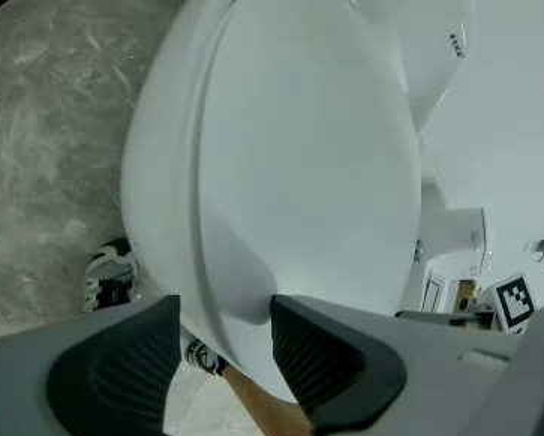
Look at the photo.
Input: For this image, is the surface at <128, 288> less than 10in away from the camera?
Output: no
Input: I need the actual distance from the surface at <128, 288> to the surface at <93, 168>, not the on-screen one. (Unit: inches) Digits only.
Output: 11
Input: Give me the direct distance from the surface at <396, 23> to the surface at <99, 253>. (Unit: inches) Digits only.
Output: 28
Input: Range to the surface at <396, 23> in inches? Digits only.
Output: 11
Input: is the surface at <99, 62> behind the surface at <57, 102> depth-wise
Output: yes
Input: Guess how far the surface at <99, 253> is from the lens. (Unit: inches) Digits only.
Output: 15
